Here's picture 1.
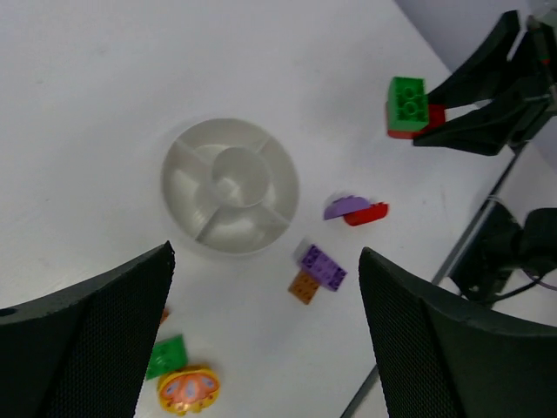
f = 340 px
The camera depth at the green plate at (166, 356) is 36.2 cm.
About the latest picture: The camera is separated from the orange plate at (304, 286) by 44.8 cm.
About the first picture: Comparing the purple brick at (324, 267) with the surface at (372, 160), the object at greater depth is the surface at (372, 160).
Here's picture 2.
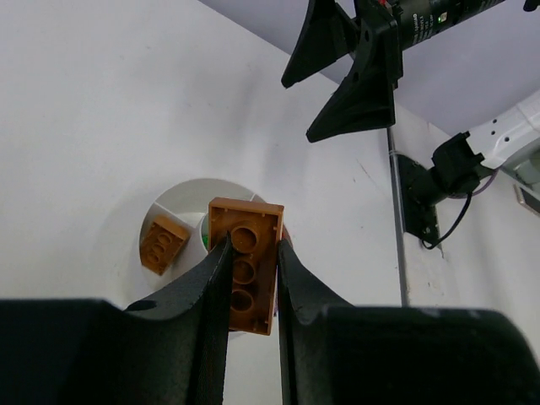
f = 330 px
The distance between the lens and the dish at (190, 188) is 32.0 cm.
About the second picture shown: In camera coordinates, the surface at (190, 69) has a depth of 53.6 cm.
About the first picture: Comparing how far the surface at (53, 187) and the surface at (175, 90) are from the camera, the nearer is the surface at (53, 187).
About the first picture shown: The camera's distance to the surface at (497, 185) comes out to 64.5 cm.
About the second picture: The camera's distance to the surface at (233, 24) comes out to 66.7 cm.
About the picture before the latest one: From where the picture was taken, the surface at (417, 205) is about 56.3 cm away.
